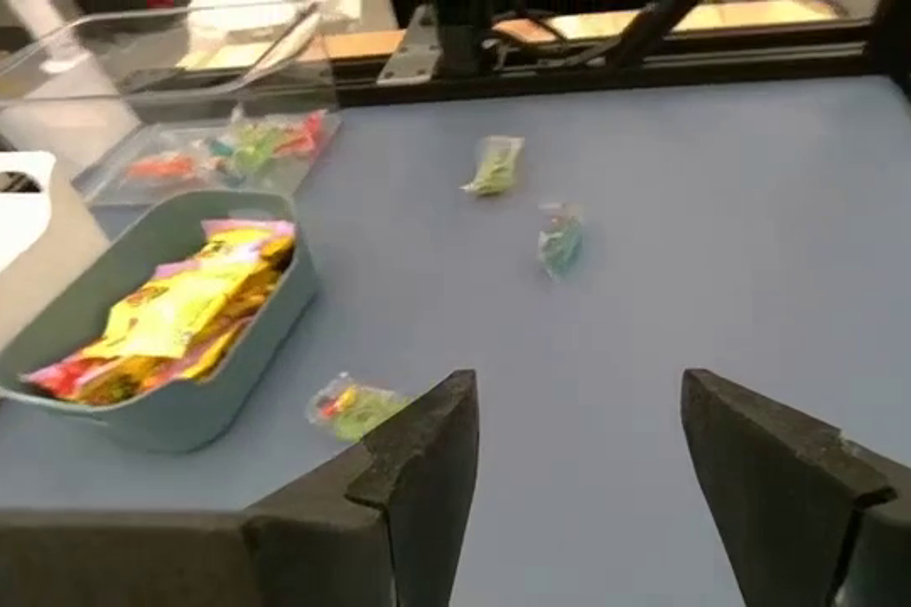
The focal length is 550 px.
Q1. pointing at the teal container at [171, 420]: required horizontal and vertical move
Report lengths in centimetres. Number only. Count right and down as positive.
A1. (-18, +8)

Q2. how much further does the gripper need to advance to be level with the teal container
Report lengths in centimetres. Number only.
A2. 13

